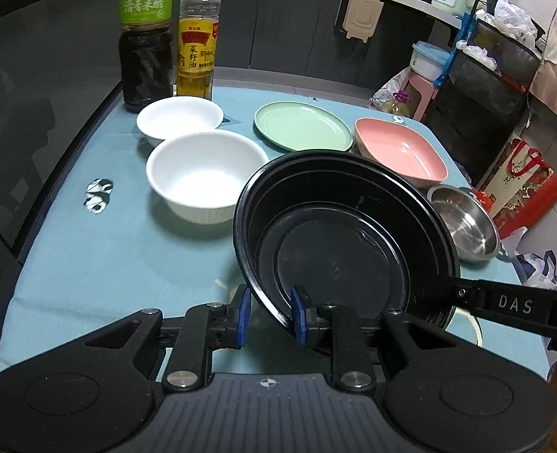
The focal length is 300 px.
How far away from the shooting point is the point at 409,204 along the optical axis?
0.724 feet

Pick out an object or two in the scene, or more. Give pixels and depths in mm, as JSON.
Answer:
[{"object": "green plate", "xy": [302, 130], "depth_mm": 418}, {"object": "steel bowl", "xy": [464, 223], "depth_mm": 360}, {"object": "large white bowl", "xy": [205, 175], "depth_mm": 310}, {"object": "small white bowl", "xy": [178, 118], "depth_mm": 356}, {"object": "pink square dish", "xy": [399, 151], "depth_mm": 436}]

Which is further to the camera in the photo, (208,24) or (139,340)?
(208,24)

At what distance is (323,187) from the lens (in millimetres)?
236

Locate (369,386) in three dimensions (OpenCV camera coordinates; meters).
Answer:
(0.021, 0.036, 0.058)

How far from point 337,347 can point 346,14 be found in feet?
5.532

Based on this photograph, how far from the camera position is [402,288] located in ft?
0.702

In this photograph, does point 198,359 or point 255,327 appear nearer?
point 198,359

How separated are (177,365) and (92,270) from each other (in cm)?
21.0

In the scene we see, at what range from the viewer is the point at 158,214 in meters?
0.278

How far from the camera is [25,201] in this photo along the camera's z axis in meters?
0.328

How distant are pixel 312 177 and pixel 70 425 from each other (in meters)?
0.218

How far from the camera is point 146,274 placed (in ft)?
0.768

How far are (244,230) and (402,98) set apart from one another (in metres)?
1.314

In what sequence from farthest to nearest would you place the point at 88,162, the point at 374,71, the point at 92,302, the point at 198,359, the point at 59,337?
the point at 374,71 → the point at 88,162 → the point at 92,302 → the point at 59,337 → the point at 198,359

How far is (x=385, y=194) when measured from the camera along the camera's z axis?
230 mm

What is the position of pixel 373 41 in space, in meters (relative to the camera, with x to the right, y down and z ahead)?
(0.574, -1.092, 1.457)

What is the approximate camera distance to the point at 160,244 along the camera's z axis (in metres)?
0.256
